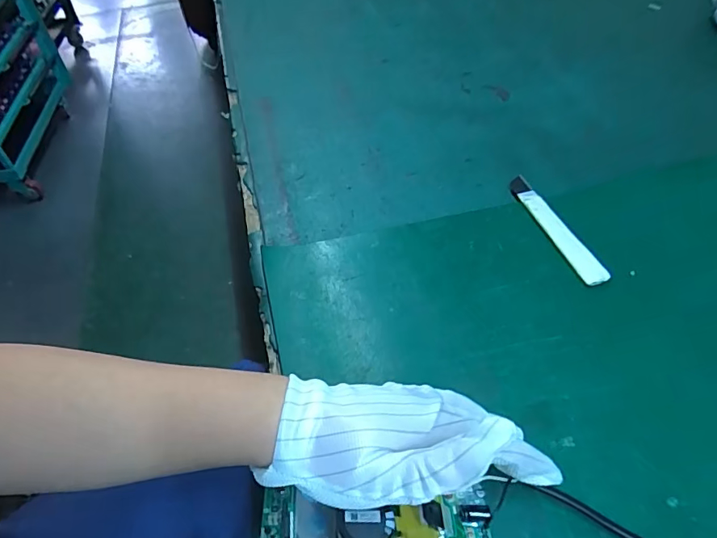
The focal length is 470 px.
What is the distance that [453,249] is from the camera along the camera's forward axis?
17.53 inches

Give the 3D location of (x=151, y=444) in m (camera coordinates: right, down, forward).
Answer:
(-0.114, 0.097, 0.244)

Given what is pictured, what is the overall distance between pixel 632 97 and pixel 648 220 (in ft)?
0.734

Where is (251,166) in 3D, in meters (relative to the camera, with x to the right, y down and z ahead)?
(-0.122, -0.114, 0.528)

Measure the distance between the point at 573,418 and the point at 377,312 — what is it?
0.530 feet

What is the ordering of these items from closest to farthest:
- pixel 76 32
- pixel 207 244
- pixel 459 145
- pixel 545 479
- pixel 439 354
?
pixel 545 479 < pixel 439 354 < pixel 459 145 < pixel 207 244 < pixel 76 32

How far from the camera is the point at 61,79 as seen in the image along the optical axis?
1.857 metres

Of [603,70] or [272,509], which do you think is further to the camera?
[603,70]

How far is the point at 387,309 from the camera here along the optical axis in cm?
39.9

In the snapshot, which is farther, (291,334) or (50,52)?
(50,52)

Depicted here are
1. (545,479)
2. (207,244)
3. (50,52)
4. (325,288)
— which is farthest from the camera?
(50,52)

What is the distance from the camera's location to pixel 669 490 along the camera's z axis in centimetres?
31.0

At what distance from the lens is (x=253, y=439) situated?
24.1 cm

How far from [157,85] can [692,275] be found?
2.202 m

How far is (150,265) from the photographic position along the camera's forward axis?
149.3 cm

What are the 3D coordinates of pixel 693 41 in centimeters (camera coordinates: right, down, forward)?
(45.5, -30.8, 71.5)

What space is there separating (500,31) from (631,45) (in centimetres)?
17.3

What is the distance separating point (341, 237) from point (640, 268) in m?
0.261

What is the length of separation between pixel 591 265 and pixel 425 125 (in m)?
0.255

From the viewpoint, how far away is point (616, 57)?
680mm

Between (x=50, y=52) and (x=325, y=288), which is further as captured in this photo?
(x=50, y=52)

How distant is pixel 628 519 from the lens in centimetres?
29.5

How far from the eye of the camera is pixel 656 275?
1.405ft
